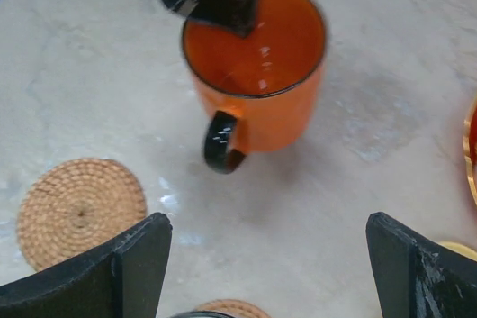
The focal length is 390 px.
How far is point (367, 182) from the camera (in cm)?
34.6
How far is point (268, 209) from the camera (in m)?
0.337
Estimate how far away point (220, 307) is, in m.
0.308
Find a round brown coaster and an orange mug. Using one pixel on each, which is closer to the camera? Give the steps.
Round brown coaster: pixel (84, 204), depth ≈ 33.2 cm
Orange mug: pixel (256, 73), depth ≈ 29.2 cm
Compare the depths: 29.2 < 33.2
Answer: orange mug
